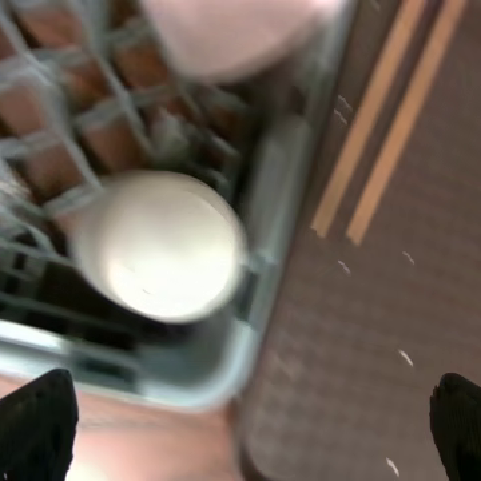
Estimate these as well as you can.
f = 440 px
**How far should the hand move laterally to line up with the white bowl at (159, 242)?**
Roughly 36 mm left for the white bowl at (159, 242).

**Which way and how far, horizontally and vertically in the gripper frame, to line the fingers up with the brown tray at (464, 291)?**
The sideways and vertical offset from the gripper's axis to the brown tray at (464, 291) is 165 mm right and 114 mm down.

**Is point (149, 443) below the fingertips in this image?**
Yep.

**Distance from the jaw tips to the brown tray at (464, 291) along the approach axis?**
That'd be 219 mm.

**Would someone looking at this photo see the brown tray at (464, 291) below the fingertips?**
Nope.

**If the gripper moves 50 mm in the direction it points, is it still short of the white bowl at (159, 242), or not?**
yep

